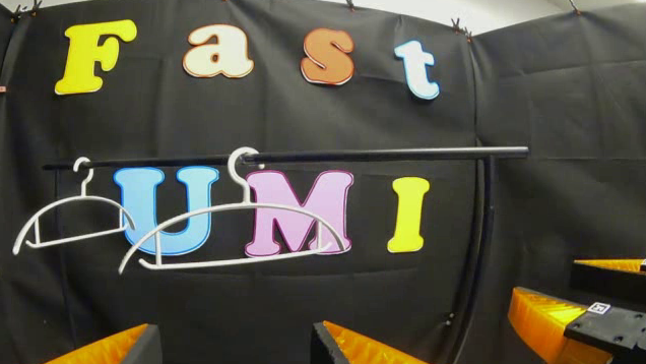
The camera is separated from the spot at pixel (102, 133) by 0.88 m.
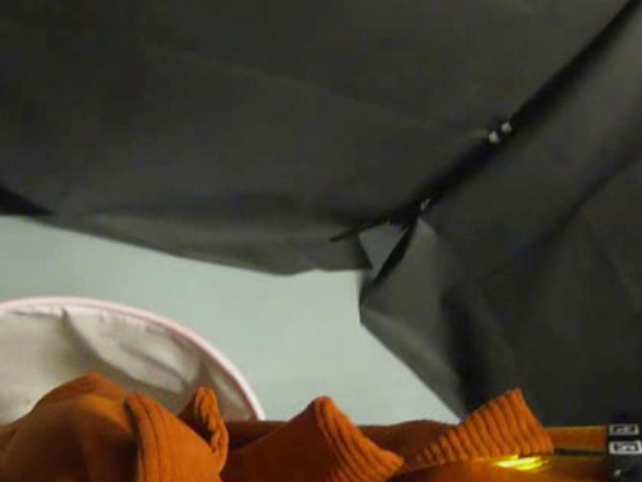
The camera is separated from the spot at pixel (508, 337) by 1.34 m.
